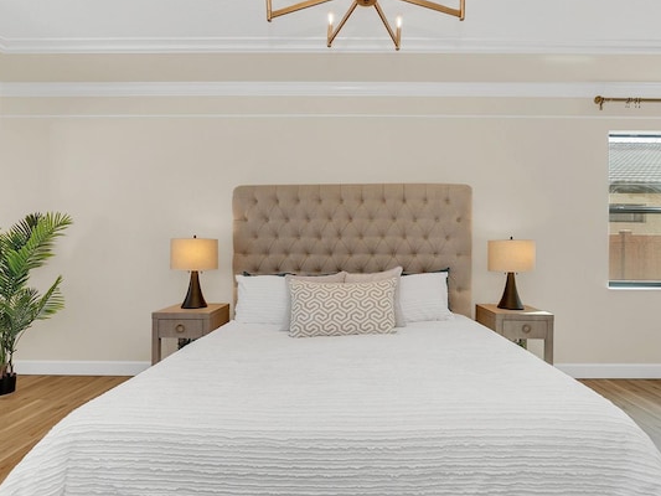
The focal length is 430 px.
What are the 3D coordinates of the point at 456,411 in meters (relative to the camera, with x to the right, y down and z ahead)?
(0.41, 0.53, 1.37)

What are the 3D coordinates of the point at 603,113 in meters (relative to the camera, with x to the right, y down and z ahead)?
(2.37, -1.17, 3.60)

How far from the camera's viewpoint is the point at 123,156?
3.80 m

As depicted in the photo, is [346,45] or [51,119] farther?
[51,119]

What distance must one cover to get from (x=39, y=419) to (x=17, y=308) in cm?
95

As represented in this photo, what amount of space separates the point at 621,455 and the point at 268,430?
1.09m

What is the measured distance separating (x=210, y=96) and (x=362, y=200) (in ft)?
5.31

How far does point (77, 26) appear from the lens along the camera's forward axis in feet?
9.56

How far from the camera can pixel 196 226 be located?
3770mm

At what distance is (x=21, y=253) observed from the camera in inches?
130

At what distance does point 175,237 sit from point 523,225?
3.03 meters

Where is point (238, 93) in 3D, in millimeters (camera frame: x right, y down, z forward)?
(-791, -1339, 3722)

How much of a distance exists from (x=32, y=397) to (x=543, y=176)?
4.43 m

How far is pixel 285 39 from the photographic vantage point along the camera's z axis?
3002 mm

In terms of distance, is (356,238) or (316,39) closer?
(316,39)

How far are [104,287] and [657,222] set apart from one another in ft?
16.3

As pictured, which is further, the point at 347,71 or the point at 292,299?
the point at 347,71

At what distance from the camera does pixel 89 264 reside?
12.5 ft

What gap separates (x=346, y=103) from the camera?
369 centimetres

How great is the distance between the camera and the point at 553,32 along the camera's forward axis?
9.26ft

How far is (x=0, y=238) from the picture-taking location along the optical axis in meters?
3.38
